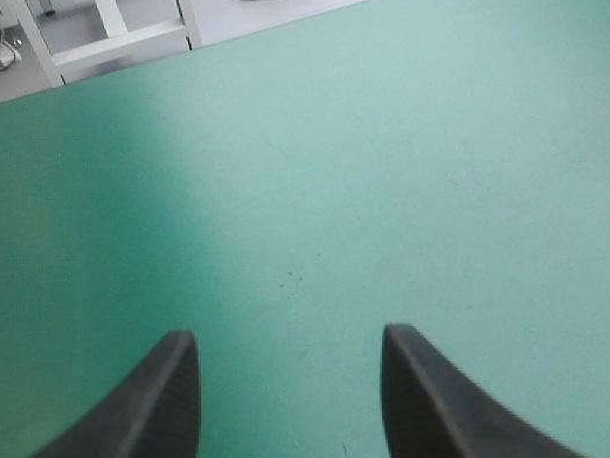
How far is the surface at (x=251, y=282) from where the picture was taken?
447 millimeters.
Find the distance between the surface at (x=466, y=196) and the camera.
It's about 481 millimeters away.
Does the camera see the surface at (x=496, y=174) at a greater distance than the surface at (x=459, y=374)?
Yes.
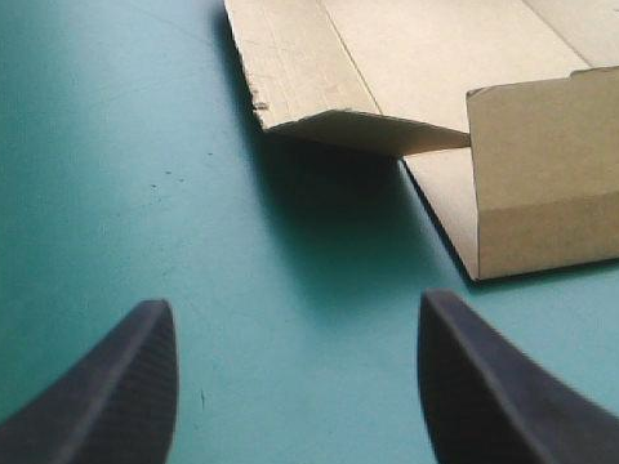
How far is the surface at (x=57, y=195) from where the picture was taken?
348 millimeters.
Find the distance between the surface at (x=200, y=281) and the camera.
It's about 313 millimeters away.
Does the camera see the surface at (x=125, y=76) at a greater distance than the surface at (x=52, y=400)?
Yes.
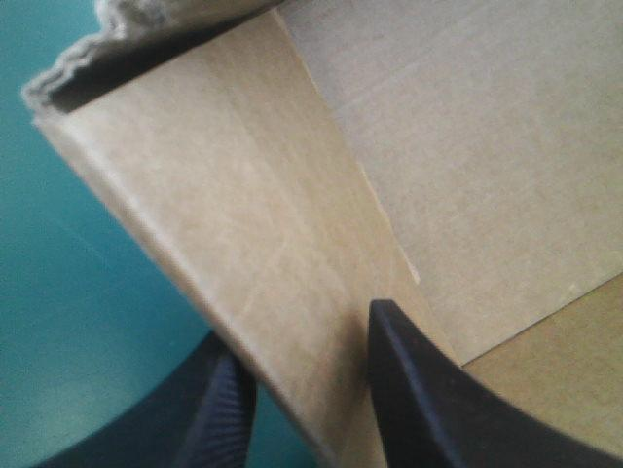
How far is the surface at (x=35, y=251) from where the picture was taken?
279 millimeters.
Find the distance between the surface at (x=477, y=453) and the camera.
It's about 59 millimeters away.
